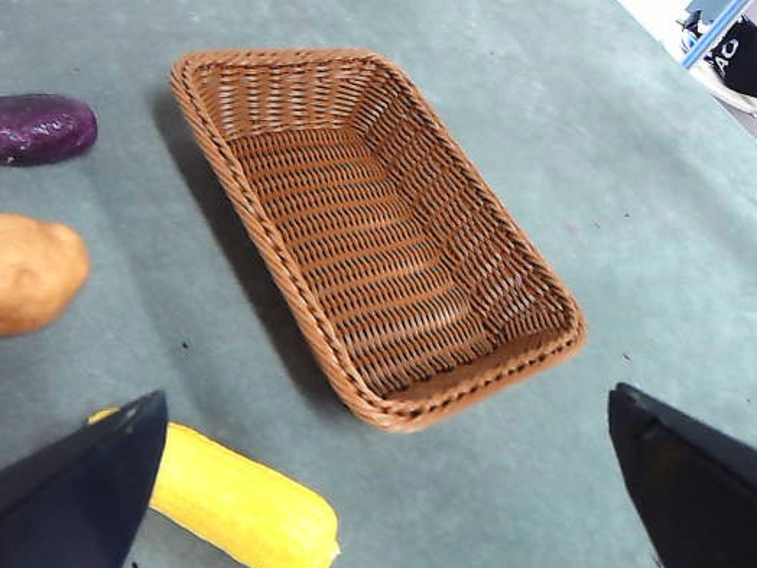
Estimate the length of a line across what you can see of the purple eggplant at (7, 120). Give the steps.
Real span ≈ 4.1 cm
Edge pixels: (7, 96), (7, 164)
Span in pixels = 164 - 96 = 68 px
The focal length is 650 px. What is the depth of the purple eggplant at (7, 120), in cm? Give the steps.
Distance = focal length × real span / span in pixels = 650 × 4.1 / 68 = 39.2 cm
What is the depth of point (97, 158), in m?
0.45
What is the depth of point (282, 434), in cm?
37.8
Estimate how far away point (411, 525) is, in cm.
37.8
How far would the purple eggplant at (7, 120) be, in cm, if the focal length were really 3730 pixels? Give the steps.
Distance = focal length × real span / span in pixels = 3730 × 4.1 / 68 = 224.9 cm
